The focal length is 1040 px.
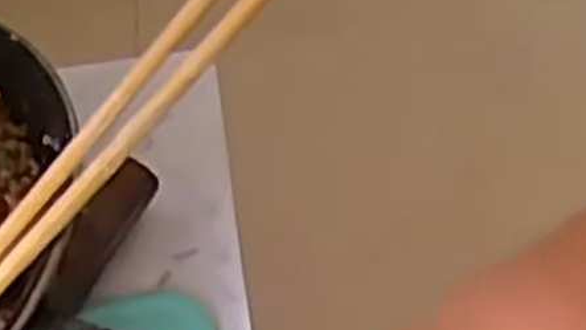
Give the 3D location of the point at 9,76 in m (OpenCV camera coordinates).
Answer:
(-0.124, -0.039, 0.477)

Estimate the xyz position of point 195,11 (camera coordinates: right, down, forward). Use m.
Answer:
(-0.035, -0.055, 0.384)

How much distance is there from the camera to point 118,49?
2.077 m

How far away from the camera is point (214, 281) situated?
0.520 m

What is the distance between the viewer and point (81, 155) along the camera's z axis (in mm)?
378

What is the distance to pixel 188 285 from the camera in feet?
1.709

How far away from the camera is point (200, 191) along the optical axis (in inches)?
22.43

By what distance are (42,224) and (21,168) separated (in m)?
0.091

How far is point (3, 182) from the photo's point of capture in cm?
44.0

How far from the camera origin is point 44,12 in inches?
81.14

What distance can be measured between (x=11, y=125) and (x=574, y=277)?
29.2 cm

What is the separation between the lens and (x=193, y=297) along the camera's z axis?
0.515 meters

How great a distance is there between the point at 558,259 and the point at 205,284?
27.2cm

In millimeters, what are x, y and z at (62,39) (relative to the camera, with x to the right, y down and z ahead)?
(-443, -244, 2089)

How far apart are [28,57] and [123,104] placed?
111mm

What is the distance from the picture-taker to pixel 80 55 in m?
2.089

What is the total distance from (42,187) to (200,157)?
0.685ft
